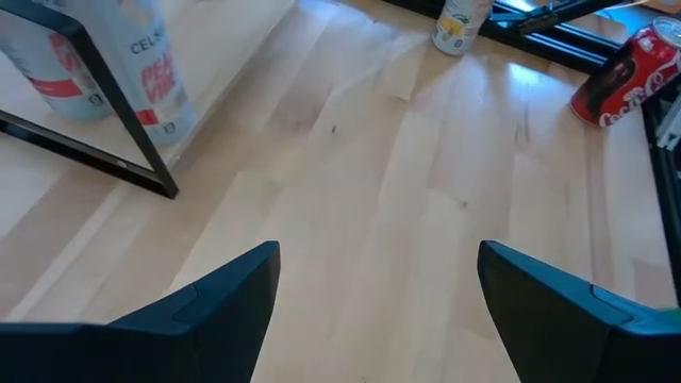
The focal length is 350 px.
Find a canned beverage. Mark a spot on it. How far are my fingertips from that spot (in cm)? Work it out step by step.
Where the fingertips would meet: at (375, 255), depth ≈ 11.0 cm
Canned beverage: at (644, 65), depth ≈ 38.1 cm
Ahead = object depth - fingertip depth = 38.1 - 11.0 = 27.1 cm
Right of the fingertips ≈ 32.6 cm
Down from the fingertips ≈ -16.4 cm
Straight-line distance = sqrt(ahead^2 + right^2 + down^2) = sqrt(27.1^2 + 32.6^2 + (-16.4)^2) = 45.5 cm
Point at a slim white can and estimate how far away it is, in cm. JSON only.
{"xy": [121, 21], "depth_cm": 19.4}
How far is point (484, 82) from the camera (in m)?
0.469
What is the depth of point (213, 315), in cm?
6.5
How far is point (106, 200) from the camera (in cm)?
31.0
